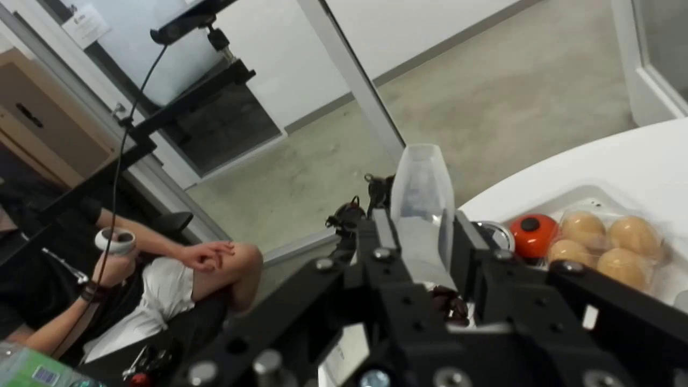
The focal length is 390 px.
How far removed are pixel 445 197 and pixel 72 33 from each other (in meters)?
3.347

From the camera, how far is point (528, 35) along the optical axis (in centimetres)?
258.6

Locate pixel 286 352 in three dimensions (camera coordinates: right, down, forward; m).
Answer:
(-0.014, 0.038, 0.095)

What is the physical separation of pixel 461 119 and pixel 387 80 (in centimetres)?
96.2

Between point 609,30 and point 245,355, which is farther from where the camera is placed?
point 609,30

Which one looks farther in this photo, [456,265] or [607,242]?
[607,242]

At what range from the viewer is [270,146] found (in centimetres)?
328.9

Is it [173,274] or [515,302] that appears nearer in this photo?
[515,302]

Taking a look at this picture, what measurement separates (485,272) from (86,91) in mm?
2013

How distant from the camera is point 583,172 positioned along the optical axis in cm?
57.8

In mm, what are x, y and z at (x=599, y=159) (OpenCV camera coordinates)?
(376, -50, 581)

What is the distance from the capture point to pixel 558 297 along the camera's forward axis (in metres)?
0.101

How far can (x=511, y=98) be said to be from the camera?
85.20 inches

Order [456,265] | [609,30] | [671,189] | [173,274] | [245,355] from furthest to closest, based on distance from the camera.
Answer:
[609,30] > [173,274] > [671,189] > [456,265] > [245,355]

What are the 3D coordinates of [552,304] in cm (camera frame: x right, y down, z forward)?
(5.2, 2.8, 9.9)

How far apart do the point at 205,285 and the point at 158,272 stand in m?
0.146

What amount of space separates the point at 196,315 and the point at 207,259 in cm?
17.0

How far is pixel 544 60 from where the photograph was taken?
227.5 centimetres

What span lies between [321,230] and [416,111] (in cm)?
111.0

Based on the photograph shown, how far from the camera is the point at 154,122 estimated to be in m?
0.656

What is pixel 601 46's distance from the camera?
208.0 cm

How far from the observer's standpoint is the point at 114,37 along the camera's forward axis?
2732mm

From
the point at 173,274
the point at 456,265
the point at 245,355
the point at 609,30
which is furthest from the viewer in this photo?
the point at 609,30
